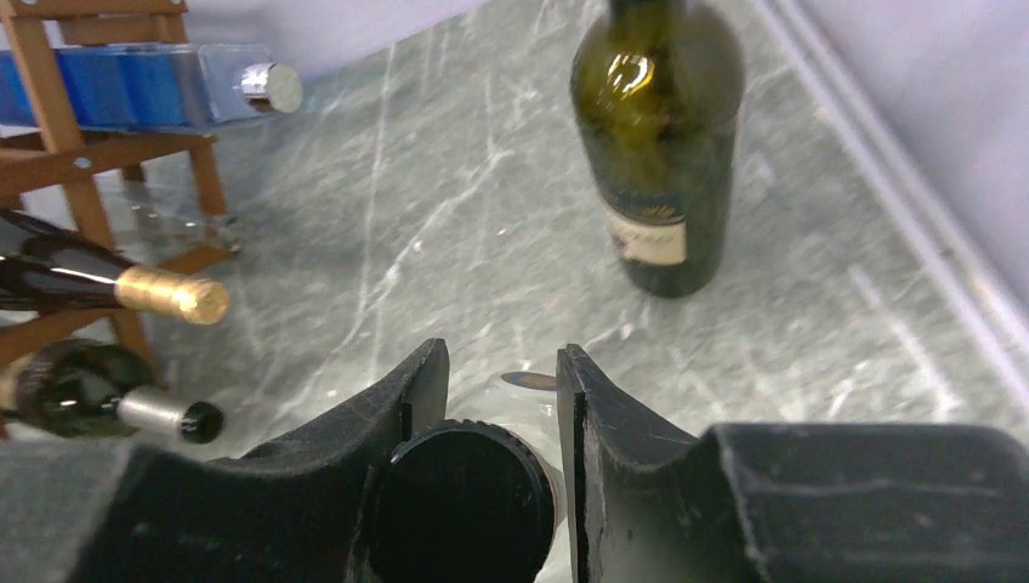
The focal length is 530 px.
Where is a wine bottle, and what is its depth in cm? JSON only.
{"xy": [659, 57], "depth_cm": 19.8}
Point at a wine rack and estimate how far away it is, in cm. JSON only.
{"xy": [51, 157], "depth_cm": 36.2}
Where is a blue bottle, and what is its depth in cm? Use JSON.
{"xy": [145, 88], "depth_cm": 38.0}
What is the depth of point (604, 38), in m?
0.21
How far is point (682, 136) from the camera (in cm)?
21.5
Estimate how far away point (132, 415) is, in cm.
36.5
